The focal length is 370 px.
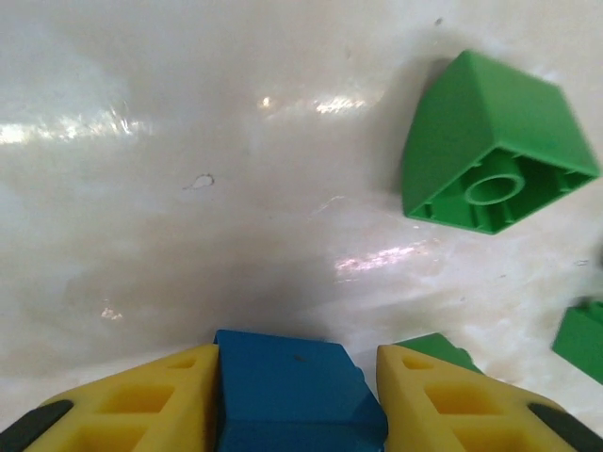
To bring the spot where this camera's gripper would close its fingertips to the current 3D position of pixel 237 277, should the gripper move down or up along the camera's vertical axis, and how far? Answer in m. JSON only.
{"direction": "up", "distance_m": 0.021}

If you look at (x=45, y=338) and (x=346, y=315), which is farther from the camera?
(x=346, y=315)

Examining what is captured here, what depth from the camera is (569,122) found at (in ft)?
0.28

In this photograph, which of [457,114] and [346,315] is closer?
[457,114]

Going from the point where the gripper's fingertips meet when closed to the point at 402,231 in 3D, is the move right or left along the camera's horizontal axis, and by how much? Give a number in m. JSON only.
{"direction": "right", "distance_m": 0.031}

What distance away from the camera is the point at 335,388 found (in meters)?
0.09

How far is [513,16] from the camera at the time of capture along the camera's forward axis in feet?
0.32

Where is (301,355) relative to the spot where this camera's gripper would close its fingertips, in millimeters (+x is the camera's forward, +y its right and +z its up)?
(8, 1, 0)

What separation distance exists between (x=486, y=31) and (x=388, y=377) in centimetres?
9.1

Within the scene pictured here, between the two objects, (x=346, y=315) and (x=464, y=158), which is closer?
(x=464, y=158)

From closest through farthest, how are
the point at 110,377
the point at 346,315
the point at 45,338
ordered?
the point at 110,377 → the point at 45,338 → the point at 346,315

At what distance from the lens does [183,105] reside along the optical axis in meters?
0.08

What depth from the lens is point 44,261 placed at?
87 millimetres

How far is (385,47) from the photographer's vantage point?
9.2cm

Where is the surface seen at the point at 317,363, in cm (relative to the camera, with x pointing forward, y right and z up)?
(9.9, 0.6, -3.6)

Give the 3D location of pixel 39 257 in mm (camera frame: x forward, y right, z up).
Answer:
(86, -60, -7)

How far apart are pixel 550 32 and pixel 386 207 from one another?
2.61 inches

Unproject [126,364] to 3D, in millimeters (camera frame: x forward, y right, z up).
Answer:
(101, -46, -37)

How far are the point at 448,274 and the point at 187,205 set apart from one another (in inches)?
3.27

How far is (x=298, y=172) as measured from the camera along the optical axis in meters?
0.10

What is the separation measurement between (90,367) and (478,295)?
12.1 cm

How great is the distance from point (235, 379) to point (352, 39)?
0.278 feet

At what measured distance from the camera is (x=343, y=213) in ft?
0.34

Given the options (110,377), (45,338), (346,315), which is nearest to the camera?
(110,377)

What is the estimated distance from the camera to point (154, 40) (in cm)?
7.9

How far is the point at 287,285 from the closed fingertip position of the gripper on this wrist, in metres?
0.02
